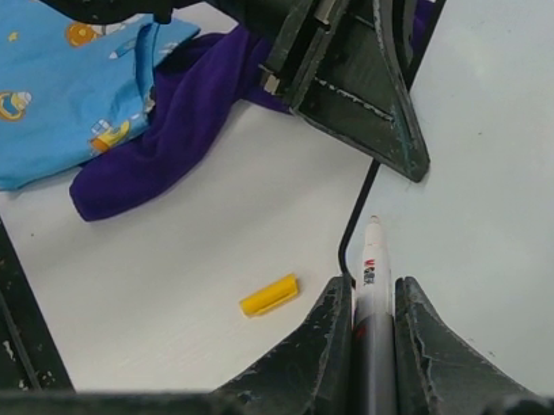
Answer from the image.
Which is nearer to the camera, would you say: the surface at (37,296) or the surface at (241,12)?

The surface at (241,12)

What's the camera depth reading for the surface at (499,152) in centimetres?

About 28.2 cm

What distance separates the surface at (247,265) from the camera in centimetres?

About 43.2 cm

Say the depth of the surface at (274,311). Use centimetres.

About 40.5 cm

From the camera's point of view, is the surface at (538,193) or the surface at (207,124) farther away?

The surface at (207,124)

